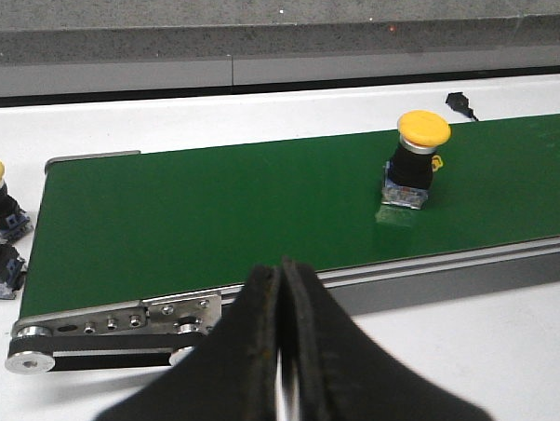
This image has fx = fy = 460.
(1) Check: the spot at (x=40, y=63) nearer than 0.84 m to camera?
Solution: yes
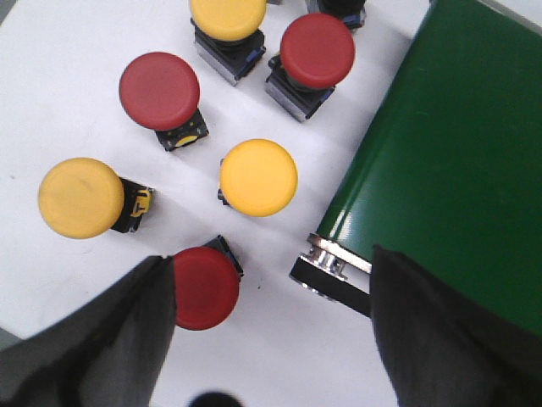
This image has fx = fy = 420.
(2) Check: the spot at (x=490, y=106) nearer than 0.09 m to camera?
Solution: no
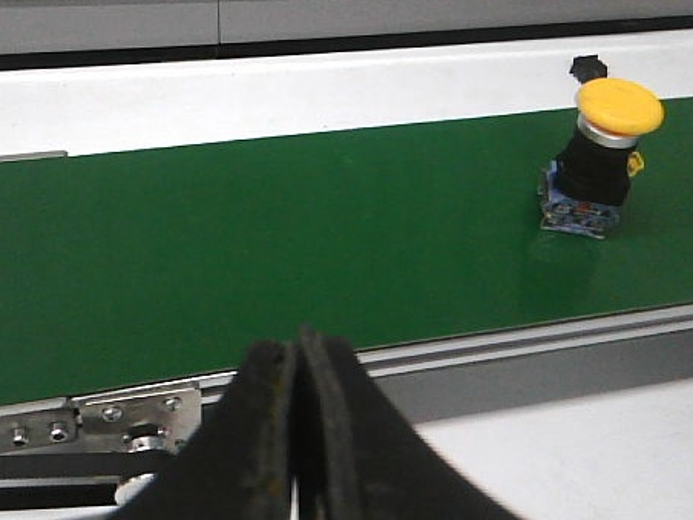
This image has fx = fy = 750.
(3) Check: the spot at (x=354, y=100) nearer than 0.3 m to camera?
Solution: no
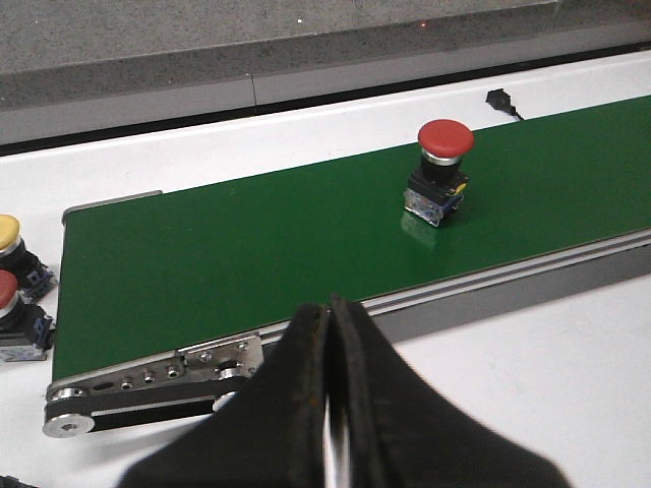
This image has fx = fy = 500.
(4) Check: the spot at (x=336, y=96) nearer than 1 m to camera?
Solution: yes
